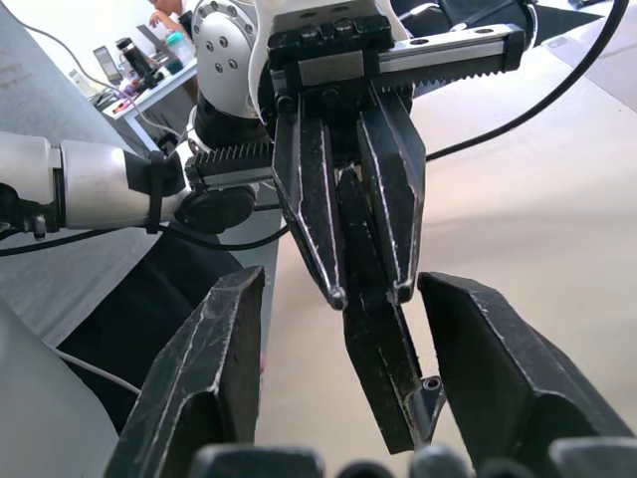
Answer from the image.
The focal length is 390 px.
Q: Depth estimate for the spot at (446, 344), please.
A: 83 mm
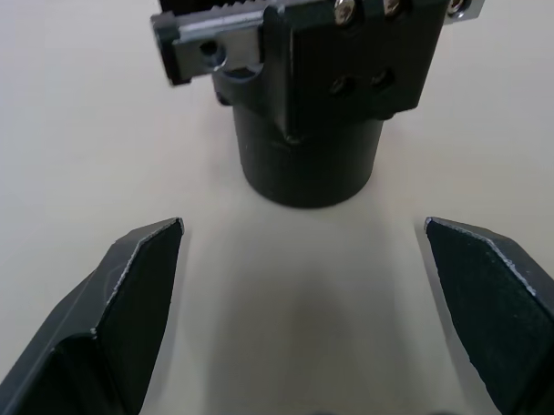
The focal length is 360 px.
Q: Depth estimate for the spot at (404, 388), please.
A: 86 mm
